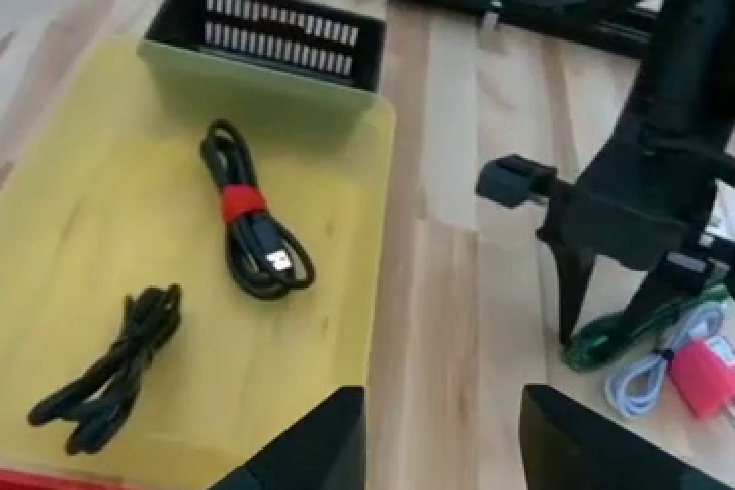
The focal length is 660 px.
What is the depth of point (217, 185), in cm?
40.2
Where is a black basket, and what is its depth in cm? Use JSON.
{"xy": [221, 19], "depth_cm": 49.6}
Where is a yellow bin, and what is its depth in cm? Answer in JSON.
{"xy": [100, 225], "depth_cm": 39.1}
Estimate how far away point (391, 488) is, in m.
0.336
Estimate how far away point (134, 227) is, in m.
0.396
